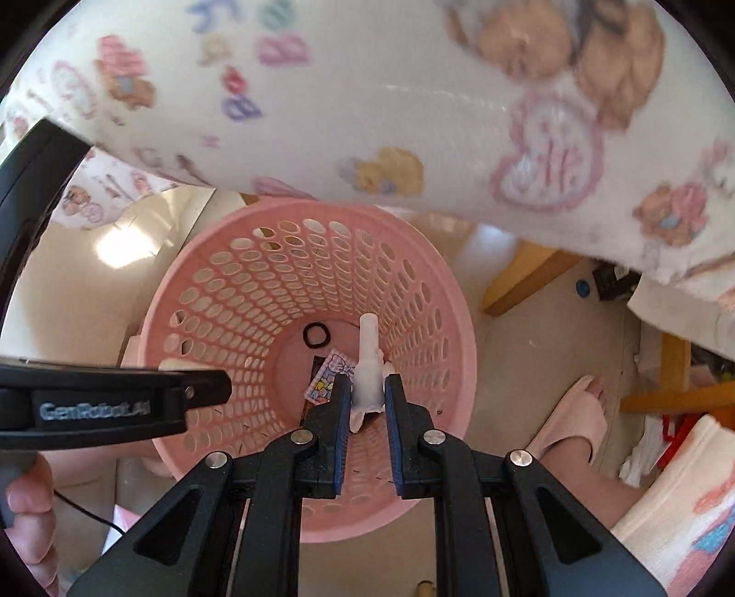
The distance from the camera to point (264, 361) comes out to 349 mm.
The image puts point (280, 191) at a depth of 70 mm.
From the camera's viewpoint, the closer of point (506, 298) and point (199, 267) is point (199, 267).
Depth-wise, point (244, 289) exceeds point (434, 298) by 66 mm.
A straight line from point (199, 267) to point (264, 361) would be 183 mm long.
